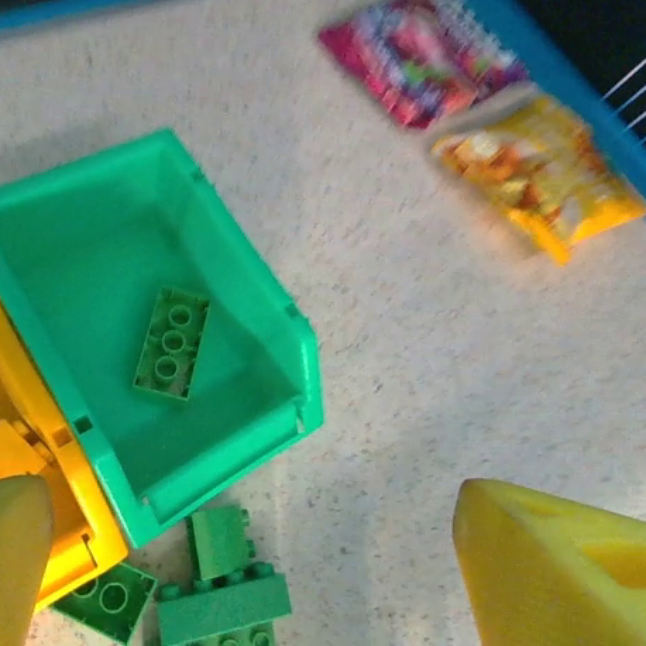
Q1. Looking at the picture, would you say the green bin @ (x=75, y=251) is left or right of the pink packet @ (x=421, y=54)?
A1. left

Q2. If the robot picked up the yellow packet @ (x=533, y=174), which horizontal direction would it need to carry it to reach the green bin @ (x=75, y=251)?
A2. left

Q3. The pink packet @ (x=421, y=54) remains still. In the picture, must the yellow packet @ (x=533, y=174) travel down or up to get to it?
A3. up

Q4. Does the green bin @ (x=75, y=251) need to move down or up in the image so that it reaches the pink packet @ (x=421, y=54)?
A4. up

